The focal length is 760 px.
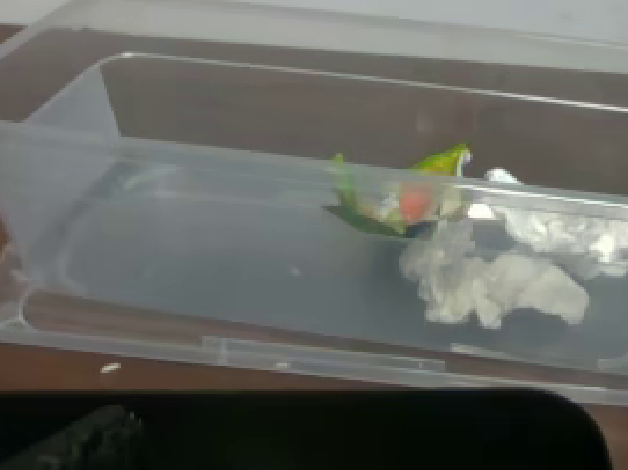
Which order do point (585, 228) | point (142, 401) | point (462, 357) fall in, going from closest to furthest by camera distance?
point (585, 228) → point (142, 401) → point (462, 357)

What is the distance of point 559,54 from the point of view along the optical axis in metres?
0.348

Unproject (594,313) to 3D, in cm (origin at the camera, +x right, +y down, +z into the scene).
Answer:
(11.1, 3.2, 28.8)

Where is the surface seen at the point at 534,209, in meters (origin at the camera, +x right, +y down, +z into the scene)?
(0.076, -0.009, 0.254)

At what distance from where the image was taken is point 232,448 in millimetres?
281

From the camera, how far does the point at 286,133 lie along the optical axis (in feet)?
1.403

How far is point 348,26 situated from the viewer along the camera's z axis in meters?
0.379

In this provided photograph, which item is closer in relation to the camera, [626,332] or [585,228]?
[585,228]

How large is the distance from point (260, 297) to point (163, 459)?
8.0 cm

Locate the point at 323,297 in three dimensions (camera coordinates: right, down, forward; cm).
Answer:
(0.5, 2.6, 32.7)

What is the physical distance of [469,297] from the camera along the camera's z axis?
0.995 ft

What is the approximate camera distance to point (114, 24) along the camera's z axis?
1.346ft

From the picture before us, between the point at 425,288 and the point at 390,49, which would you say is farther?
the point at 390,49

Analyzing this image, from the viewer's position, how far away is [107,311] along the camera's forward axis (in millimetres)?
376

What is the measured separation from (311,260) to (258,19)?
0.145 meters

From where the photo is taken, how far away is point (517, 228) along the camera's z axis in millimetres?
265

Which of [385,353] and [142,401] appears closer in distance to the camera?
[142,401]

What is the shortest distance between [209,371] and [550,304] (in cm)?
14.7

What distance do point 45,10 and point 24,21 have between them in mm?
24

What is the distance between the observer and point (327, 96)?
40.5 centimetres

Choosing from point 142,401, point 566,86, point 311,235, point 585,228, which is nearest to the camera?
point 585,228

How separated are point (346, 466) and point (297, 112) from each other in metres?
0.204

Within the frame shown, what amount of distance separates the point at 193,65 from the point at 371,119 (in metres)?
0.098
